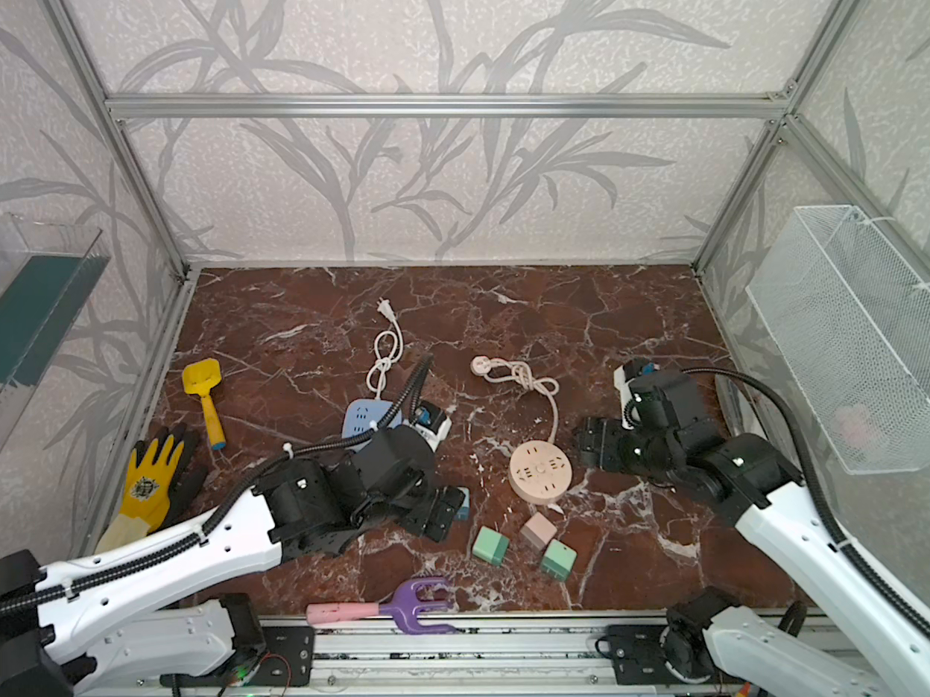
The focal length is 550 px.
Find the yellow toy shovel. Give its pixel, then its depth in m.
(200, 377), 1.028 m
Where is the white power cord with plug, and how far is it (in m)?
(388, 345), 1.095 m
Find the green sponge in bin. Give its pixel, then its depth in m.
(24, 328), 0.654 m
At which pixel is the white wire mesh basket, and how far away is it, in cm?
(865, 392), 80.0 cm
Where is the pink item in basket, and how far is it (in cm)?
(850, 421), 76.1 cm
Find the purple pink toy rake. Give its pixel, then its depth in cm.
(405, 606), 78.2 cm
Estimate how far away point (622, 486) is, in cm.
91.4
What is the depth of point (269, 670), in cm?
73.8
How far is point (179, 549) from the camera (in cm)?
45.3
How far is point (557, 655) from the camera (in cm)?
76.9
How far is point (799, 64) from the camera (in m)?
0.927
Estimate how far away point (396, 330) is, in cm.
111.6
